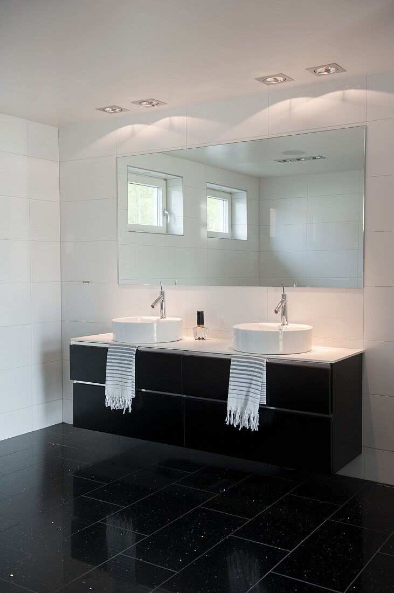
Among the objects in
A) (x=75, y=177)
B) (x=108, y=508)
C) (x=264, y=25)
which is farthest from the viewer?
(x=75, y=177)

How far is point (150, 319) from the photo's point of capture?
396 cm

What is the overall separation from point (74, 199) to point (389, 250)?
242cm

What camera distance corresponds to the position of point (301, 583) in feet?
7.36

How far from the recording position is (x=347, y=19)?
2.39 metres

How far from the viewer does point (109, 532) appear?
265cm

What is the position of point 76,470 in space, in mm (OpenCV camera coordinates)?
(-733, 1064, 3473)

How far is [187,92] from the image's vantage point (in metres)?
3.46

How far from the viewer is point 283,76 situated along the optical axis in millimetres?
3121

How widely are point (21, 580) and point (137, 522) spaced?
0.65 m

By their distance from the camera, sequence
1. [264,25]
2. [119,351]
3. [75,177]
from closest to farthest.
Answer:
[264,25] < [119,351] < [75,177]

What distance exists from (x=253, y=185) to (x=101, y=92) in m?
1.08

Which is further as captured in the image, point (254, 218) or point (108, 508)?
point (254, 218)

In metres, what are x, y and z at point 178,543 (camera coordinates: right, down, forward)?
(-0.08, 1.10, 2.54)

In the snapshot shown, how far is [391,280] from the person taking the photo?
313 cm

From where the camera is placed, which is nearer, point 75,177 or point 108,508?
point 108,508

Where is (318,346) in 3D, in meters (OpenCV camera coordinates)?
(0.72, 0.29, 3.37)

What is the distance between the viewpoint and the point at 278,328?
3.35 meters

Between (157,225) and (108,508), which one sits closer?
(108,508)

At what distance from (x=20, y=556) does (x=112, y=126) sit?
2.90 metres

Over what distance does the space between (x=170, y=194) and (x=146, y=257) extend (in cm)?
47

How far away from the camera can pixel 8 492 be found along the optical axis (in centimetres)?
313

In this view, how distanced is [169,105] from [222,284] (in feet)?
4.02
